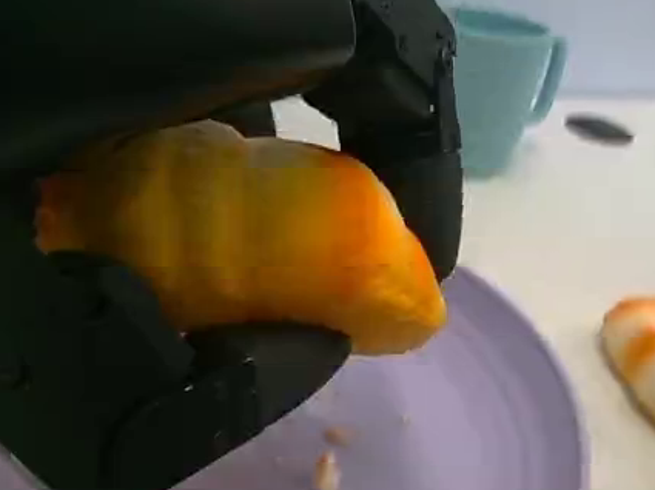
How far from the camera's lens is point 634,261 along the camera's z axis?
1.173 feet

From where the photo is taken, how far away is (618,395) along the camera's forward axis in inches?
10.24

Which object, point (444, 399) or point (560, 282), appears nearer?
point (444, 399)

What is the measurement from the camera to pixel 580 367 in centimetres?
27.3

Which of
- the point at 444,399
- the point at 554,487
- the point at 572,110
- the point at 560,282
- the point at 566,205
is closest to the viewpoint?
the point at 554,487

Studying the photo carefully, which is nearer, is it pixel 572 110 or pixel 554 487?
pixel 554 487

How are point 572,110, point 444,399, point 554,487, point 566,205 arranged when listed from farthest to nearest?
point 572,110
point 566,205
point 444,399
point 554,487

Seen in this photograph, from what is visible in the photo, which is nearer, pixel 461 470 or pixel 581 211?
pixel 461 470

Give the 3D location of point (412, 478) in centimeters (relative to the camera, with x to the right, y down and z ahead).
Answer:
(2.9, 8.1, 21.1)

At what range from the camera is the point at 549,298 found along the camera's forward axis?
1.040 feet

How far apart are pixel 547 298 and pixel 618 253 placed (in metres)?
0.082

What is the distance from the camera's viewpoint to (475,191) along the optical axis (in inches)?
16.26

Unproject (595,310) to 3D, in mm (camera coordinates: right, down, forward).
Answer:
(140, 35, 311)

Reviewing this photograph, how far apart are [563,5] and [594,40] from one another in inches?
2.17

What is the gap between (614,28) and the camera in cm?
54.0

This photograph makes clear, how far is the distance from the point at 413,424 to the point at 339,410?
0.093 feet

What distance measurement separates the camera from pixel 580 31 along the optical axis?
0.533 m

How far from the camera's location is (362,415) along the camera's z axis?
0.233 m

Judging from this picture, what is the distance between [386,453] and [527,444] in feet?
0.164

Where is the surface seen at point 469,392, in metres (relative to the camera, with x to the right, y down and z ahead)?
(0.056, 0.058, 0.239)

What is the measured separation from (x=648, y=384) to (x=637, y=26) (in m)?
0.436

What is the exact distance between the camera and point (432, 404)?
238 mm

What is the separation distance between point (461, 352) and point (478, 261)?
0.322 ft
